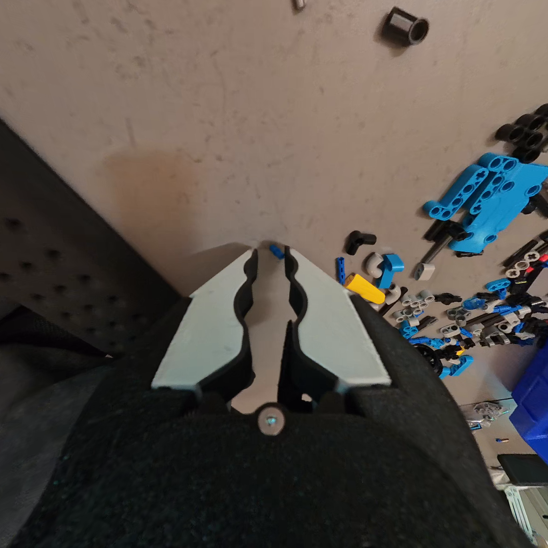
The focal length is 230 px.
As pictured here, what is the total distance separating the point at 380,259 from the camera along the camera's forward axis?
163 mm

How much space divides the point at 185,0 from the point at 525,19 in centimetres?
13.6

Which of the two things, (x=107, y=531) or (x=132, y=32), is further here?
(x=132, y=32)

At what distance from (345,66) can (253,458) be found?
144 mm

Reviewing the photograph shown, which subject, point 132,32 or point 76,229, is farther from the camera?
point 76,229

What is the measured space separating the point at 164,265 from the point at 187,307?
0.319ft

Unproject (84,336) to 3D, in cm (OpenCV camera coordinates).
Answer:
(-15.9, 5.3, 19.3)

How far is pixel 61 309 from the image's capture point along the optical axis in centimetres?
16.9

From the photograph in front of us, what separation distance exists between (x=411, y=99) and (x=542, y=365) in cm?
31.0

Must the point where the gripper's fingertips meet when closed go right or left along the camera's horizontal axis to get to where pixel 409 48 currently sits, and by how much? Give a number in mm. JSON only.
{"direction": "right", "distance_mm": 58}

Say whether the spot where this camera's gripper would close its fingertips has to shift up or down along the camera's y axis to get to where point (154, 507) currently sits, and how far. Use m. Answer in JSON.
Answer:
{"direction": "down", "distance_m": 0.056}

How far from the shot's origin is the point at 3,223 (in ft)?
0.406

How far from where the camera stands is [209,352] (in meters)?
0.071

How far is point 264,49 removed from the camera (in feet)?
0.320

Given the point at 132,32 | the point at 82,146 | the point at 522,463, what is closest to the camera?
the point at 132,32

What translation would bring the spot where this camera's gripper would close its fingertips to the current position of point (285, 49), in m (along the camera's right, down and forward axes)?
(0.006, -0.080, -0.055)

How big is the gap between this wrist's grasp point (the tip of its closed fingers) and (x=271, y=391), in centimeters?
24.4

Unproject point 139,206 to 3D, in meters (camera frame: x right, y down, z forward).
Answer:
(-0.082, -0.042, 0.141)

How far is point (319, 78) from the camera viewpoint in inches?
4.09

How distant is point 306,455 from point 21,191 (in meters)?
0.172

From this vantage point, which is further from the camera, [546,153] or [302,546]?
[546,153]

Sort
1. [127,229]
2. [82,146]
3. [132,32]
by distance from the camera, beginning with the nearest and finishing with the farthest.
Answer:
[132,32] < [82,146] < [127,229]

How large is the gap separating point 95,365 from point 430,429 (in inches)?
11.22

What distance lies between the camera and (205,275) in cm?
17.8

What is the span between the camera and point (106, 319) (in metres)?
0.177

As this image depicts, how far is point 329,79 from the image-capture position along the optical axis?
4.11 inches

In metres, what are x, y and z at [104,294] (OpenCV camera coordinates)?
(-0.119, 0.015, 0.161)
